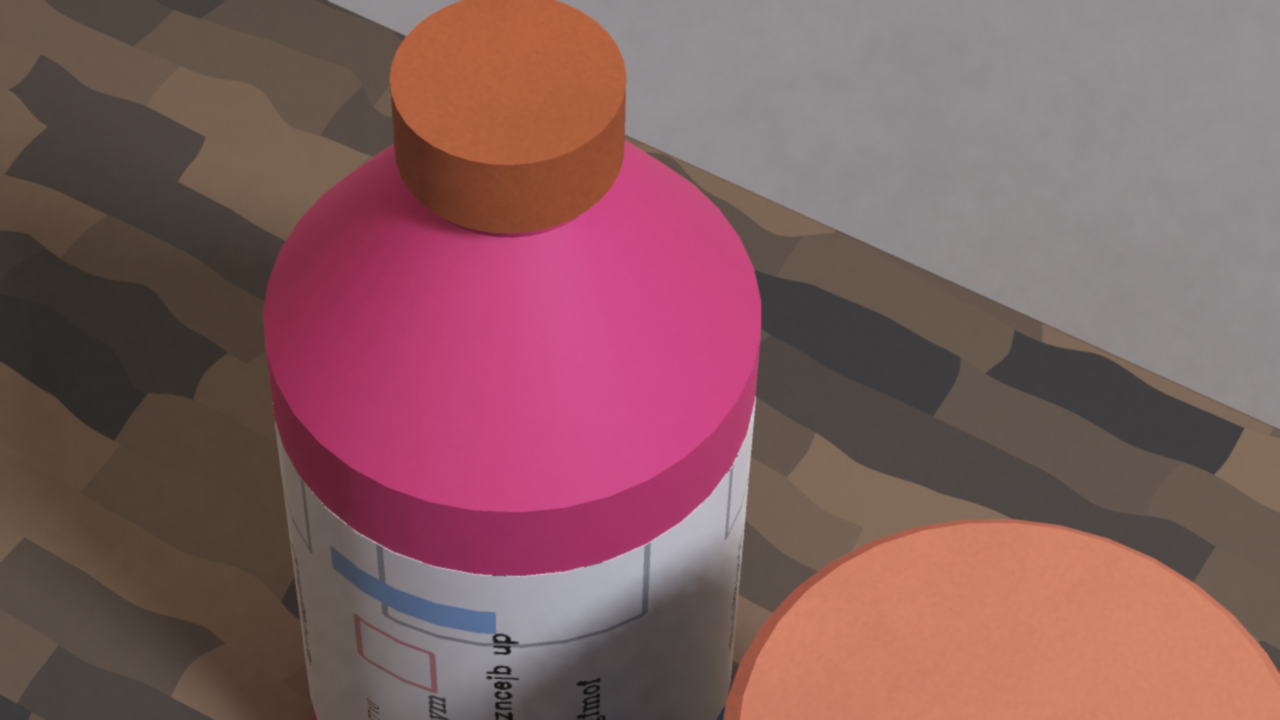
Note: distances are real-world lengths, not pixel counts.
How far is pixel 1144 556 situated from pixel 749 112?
1448mm

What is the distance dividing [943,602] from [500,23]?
0.306 ft

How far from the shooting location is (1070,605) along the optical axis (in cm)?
35.4

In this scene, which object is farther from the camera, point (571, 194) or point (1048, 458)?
point (1048, 458)

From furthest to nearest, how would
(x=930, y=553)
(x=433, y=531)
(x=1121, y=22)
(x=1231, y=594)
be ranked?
(x=1121, y=22), (x=1231, y=594), (x=433, y=531), (x=930, y=553)

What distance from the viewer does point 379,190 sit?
38.1 centimetres

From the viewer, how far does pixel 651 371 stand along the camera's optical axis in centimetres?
38.0

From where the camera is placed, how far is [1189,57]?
183.5 cm

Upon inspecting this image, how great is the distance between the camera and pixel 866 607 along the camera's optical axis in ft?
1.159

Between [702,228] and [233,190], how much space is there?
181mm

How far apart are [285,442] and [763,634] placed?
8.4 cm

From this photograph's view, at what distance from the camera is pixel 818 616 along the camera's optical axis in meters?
0.352

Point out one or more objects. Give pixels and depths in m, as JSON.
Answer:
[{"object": "bottle", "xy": [514, 396], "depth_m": 0.374}]

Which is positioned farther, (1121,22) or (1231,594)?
(1121,22)

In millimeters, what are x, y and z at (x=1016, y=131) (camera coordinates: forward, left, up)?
(1792, -236, 143)

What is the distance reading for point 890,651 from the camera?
34.9 centimetres

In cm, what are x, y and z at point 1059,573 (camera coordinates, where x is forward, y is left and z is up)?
(35.7, -5.2, -2.7)

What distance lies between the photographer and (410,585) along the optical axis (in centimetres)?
39.7
